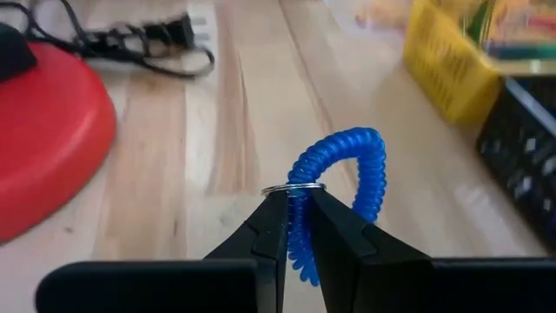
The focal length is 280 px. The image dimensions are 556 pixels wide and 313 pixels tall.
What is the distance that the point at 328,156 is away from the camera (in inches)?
4.14

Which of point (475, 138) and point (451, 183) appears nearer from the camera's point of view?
point (451, 183)

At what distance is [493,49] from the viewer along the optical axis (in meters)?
0.17

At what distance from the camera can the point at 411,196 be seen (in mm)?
170

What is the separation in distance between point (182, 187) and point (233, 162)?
33mm

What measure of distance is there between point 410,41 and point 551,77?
106mm

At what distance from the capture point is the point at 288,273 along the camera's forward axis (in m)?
0.14

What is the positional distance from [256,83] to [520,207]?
0.627 feet

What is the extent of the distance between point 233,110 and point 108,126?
0.259ft

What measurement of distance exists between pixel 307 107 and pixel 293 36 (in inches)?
3.97

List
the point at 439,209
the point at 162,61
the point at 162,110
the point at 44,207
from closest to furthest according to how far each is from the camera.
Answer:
the point at 44,207, the point at 439,209, the point at 162,110, the point at 162,61

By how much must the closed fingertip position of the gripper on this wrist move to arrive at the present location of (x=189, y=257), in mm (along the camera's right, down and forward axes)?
(-52, 31, 26)

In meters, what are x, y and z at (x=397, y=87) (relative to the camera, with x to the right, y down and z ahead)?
(0.101, -0.056, 0.237)

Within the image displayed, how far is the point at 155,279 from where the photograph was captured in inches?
1.32

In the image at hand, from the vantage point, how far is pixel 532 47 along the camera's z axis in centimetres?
17.3

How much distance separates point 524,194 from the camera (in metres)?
0.16

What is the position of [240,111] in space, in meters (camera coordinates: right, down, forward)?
(-0.026, -0.030, 0.201)

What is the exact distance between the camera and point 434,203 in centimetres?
16.8

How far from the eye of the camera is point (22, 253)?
129mm

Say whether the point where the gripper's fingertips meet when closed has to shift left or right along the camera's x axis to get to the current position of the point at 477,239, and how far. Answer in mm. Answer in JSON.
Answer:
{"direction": "right", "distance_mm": 101}

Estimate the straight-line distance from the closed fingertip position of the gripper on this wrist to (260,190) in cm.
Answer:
5.7

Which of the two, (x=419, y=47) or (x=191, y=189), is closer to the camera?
(x=191, y=189)

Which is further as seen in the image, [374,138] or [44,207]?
[44,207]

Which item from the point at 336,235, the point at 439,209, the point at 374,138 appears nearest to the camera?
the point at 336,235

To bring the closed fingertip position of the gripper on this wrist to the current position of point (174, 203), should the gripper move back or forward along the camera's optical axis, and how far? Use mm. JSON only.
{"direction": "forward", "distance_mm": 43}

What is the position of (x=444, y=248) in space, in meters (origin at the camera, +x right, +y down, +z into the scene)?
(0.090, 0.050, 0.151)

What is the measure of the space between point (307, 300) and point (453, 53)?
18.3 cm
